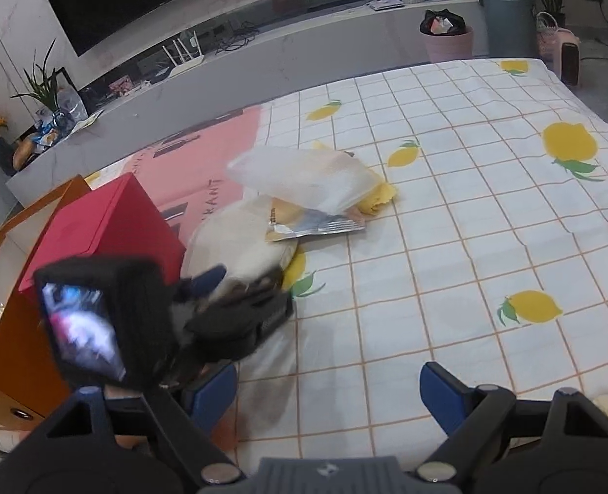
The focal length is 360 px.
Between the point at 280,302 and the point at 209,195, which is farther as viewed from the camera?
the point at 209,195

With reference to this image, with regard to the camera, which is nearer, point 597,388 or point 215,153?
point 597,388

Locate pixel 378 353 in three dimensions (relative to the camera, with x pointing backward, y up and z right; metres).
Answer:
(-0.249, -0.075, 0.052)

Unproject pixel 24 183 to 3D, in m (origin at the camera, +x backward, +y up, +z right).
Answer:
(-1.953, 0.479, -1.897)

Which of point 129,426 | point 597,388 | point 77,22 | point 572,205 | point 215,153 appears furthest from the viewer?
point 77,22

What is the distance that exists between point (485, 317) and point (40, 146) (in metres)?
2.52

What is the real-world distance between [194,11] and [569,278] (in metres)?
1.97

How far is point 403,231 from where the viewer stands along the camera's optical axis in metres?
0.32

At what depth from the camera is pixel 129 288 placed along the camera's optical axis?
15.6cm

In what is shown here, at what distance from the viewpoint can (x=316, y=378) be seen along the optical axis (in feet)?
0.83

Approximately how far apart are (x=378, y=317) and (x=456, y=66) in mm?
480

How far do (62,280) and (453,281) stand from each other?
26.3cm

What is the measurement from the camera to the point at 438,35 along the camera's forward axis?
44.58 inches

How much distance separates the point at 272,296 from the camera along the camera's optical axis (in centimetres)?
25.7

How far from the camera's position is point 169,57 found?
5.600 feet

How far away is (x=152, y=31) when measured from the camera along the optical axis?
1.61 metres

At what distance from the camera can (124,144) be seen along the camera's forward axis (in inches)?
72.11

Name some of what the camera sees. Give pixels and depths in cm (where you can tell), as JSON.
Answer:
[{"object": "orange box", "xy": [7, 356]}, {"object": "bin", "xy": [506, 17], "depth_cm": 113.5}, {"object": "bag", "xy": [306, 177], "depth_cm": 34.3}, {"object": "red box", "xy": [105, 229], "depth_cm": 26.5}, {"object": "cloth", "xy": [238, 239], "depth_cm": 36.8}]
